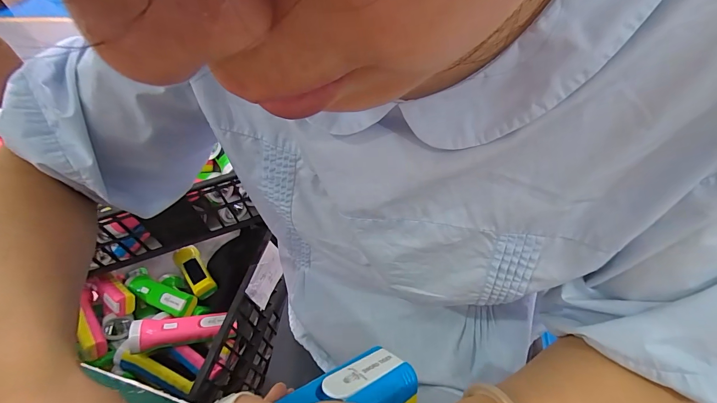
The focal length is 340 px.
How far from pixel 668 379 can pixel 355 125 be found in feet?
0.727

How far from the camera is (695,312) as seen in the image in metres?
0.183

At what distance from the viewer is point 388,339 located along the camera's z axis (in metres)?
0.360

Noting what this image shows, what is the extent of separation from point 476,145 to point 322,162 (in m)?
0.086

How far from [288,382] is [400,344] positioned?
147 millimetres

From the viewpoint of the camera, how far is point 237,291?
1.882ft

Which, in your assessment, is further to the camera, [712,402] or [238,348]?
[238,348]

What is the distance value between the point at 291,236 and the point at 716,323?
31.2 cm

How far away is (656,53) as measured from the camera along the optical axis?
0.472 feet

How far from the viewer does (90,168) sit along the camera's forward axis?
23.2 centimetres

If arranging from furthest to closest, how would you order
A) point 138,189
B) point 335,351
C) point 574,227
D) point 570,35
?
1. point 335,351
2. point 138,189
3. point 574,227
4. point 570,35

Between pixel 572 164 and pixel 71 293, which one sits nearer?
pixel 572 164

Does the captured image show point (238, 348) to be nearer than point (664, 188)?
No

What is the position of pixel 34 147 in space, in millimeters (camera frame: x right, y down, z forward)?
(-213, -36, 221)

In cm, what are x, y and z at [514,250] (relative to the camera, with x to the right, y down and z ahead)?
(9.6, 3.0, 20.8)

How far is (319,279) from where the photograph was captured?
1.233 ft

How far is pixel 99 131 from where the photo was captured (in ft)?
0.771

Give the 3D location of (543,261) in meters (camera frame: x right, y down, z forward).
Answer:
(0.113, 0.037, 0.205)

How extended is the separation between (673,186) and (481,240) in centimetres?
9.3

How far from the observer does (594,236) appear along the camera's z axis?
18.5cm

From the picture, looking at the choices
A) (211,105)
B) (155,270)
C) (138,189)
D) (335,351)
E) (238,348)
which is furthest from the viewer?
(155,270)

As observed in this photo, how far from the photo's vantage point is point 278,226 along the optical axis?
33.9 cm

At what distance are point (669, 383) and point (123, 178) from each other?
376 millimetres
